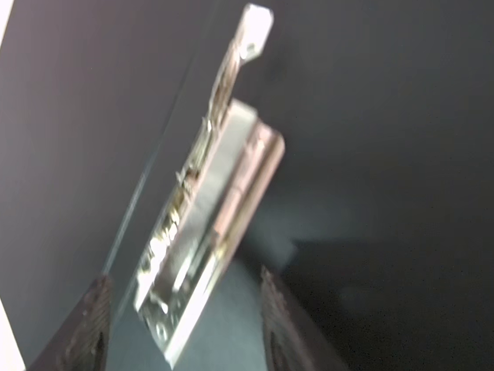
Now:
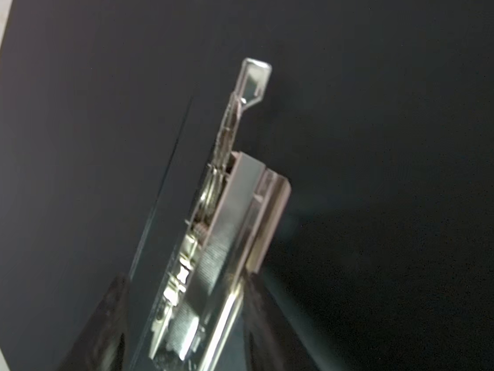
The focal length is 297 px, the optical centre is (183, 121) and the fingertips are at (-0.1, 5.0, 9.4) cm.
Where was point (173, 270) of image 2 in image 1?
[161, 223]
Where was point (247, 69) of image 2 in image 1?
[248, 16]
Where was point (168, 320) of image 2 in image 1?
[154, 274]
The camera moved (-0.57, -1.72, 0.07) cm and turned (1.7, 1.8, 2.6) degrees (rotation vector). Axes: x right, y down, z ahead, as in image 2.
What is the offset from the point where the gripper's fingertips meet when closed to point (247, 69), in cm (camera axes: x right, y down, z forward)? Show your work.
Match in image 1: (248, 16)
Lens distortion: small
Corrected for the turn = (248, 16) rotated by (-1.7, -1.8, -2.6) degrees = (233, 24)
Shift in y = 24 - 69 = -45 px
Pixels from centre = 24 - 121 = -97 px
Depth = (focal length × move down - pixels from centre × move ahead) / shift = (297 × (-1.72) - (-97) × 0.07) / (-45) = (-510.84 - (-6.79)) / (-45) = -504.05 / (-45) = 11.2 cm
Right of the camera ≈ 2.4 cm
Down from the camera ≈ -1.8 cm
From the fingertips = (right, down, depth) - fingertips = (2.4, -1.8, 11.2) - (-0.1, 5.0, 9.4) = (2.5, -6.8, 1.8) cm
Between the fingers? no
